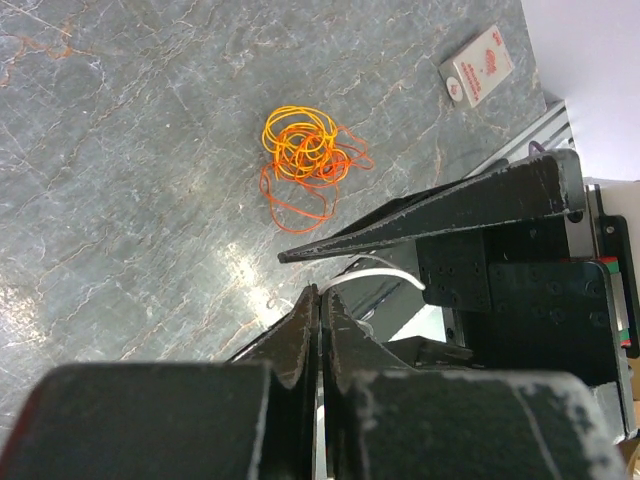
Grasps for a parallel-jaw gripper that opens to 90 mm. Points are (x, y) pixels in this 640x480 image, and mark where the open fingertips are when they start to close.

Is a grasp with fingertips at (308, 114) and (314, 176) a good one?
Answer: Yes

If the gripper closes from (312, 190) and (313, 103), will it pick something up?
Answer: Yes

